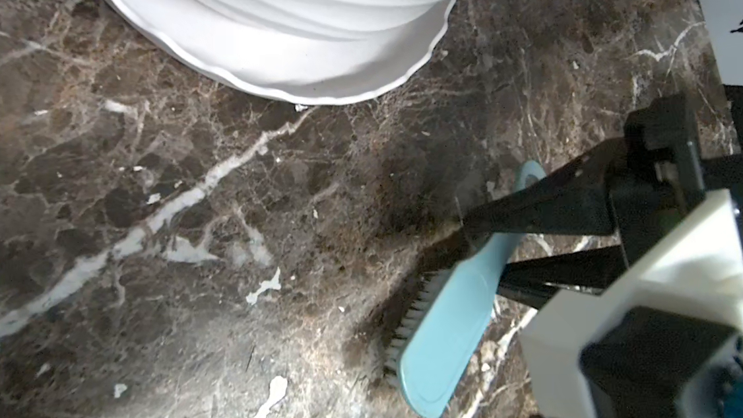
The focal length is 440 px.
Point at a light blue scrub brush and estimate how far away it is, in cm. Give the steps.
Location: (437, 338)
Edges: (405, 399), (487, 241)
Size in pixels = √((487 − 405)² + (399 − 241)²) = 178 px
True size ≈ 8.0 cm
Distance from the camera = focal length × true size ÷ size in pixels = 440 × 8.0 ÷ 178 = 19.8 cm
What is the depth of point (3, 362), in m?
0.130
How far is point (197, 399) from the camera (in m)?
0.158
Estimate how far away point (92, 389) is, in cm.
14.1
